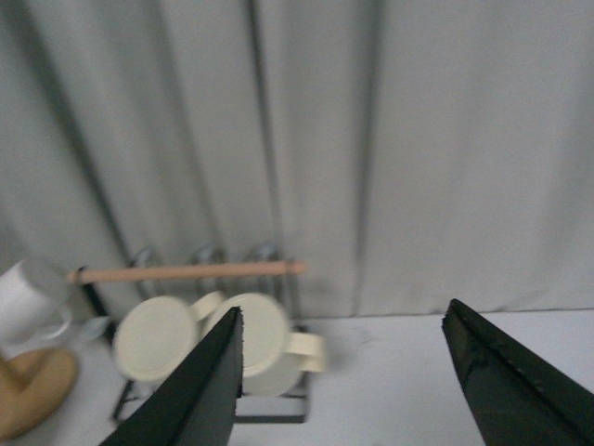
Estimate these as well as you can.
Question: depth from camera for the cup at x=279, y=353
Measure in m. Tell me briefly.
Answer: Around 0.294 m.

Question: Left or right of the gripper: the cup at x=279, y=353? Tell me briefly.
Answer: Confirmed: left.

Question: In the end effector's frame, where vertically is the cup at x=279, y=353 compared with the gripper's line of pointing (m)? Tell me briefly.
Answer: 0.164 m down in the wrist view.

